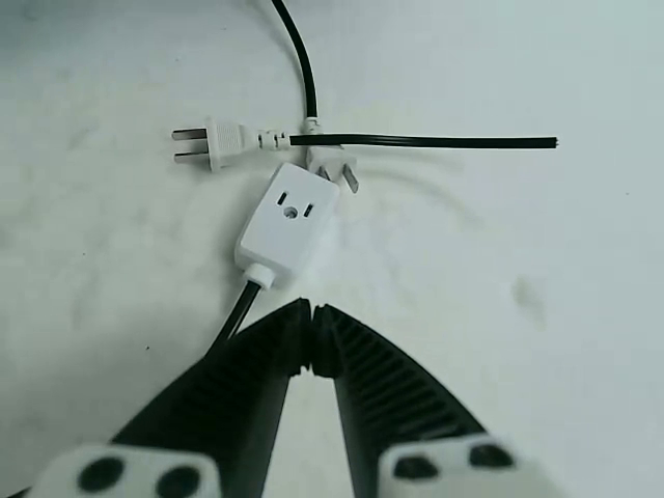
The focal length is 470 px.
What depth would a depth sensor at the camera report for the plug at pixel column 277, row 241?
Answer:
184 mm.
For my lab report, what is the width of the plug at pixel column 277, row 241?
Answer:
28 mm.
